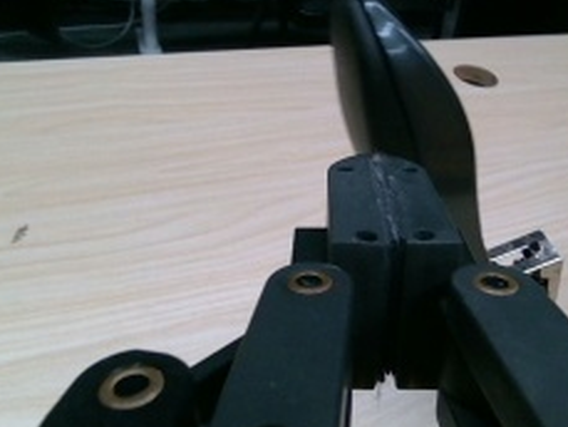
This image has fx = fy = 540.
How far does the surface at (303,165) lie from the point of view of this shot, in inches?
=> roughly 16.3in
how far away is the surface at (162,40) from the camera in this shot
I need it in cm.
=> roughly 180.4cm
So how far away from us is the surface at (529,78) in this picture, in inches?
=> roughly 22.7in
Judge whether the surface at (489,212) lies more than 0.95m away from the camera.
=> no
